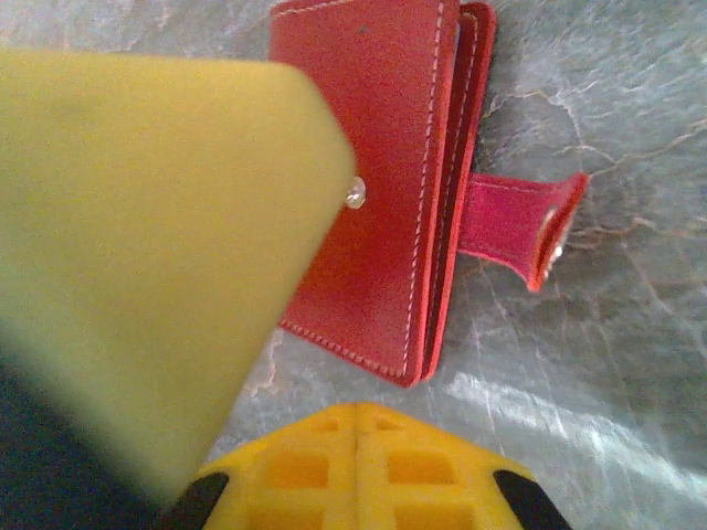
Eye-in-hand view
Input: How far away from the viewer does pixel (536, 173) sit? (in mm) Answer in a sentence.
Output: It's 105 mm away.
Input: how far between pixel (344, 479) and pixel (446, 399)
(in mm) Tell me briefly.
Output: 75 mm
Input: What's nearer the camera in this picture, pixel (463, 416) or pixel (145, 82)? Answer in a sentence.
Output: Pixel (145, 82) is nearer the lens.
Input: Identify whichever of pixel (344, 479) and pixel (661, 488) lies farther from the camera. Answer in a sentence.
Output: My answer is pixel (661, 488).
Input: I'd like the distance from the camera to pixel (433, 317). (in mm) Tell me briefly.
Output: About 121 mm.
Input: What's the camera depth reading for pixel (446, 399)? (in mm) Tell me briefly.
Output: Looks like 130 mm.
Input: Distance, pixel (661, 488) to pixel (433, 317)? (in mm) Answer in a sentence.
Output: The distance is about 63 mm.
